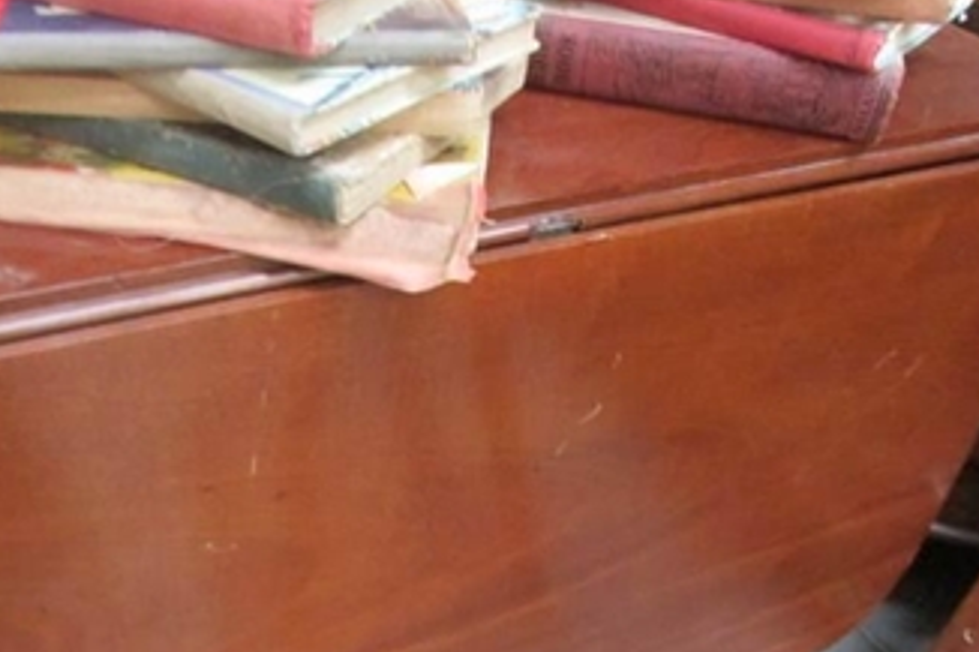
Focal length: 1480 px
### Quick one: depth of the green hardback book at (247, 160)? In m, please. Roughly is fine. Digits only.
0.67

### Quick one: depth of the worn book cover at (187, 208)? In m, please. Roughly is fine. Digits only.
0.69

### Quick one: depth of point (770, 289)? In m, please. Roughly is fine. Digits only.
0.82

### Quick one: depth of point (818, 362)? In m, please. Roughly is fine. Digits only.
0.87

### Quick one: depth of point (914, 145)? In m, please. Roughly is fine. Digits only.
0.81

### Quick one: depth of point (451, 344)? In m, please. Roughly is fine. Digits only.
0.75

